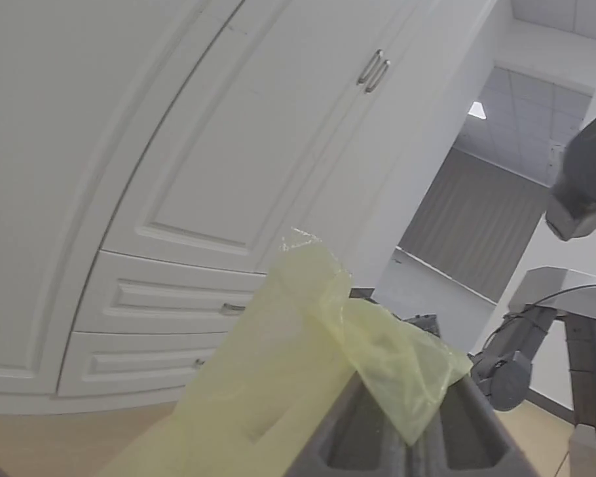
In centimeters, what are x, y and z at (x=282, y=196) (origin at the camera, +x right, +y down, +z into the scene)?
(-3.8, -10.0, 83.3)

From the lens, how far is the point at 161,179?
612 millimetres

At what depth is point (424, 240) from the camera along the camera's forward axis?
6309mm

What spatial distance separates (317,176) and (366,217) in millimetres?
338

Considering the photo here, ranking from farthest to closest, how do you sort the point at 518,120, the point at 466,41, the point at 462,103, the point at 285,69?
1. the point at 518,120
2. the point at 462,103
3. the point at 466,41
4. the point at 285,69

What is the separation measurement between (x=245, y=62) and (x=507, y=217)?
6606 millimetres

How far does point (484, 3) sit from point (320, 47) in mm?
801

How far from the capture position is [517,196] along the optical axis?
5.625 metres

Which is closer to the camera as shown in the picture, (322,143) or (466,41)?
(322,143)

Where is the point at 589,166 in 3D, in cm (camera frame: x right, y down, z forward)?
(11.5, -2.5, 10.0)

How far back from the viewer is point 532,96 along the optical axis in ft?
10.218

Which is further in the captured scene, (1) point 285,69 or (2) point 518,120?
(2) point 518,120

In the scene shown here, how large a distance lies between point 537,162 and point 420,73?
532.7 cm

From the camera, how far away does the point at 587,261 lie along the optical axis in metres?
1.770

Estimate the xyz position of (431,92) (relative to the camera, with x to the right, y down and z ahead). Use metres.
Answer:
(0.436, -0.489, 1.008)

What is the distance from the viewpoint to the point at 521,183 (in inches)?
219.12

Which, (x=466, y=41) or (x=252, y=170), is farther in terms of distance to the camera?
(x=466, y=41)

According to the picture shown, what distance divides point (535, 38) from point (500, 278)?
191.15 inches

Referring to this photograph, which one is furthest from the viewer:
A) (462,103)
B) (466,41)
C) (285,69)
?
(462,103)

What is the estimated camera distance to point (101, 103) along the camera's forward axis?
1.563 ft

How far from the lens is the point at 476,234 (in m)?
6.147

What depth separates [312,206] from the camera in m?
0.929

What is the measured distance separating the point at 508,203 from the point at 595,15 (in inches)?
188.05
